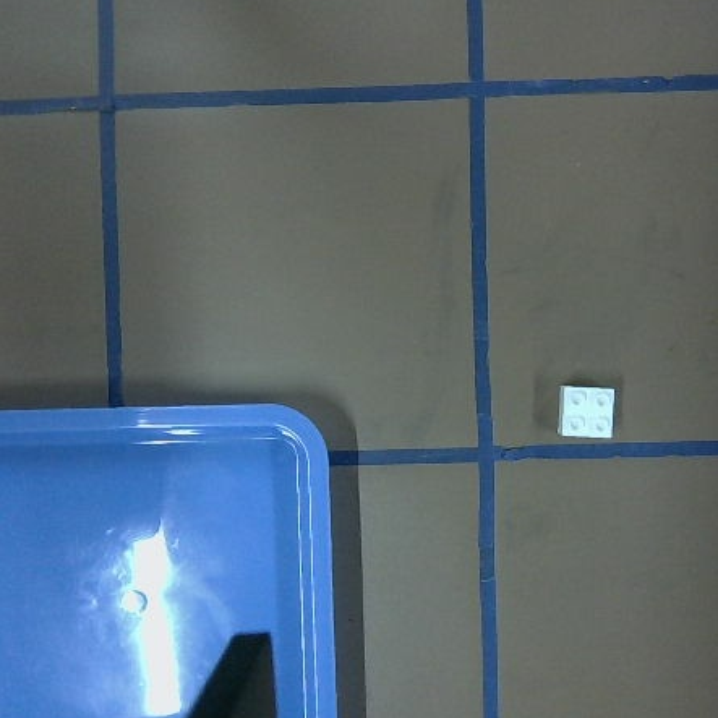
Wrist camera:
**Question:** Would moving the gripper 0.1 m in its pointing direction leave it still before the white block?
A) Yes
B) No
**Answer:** A) Yes

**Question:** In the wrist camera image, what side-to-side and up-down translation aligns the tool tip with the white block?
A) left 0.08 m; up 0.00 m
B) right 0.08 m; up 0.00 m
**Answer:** B) right 0.08 m; up 0.00 m

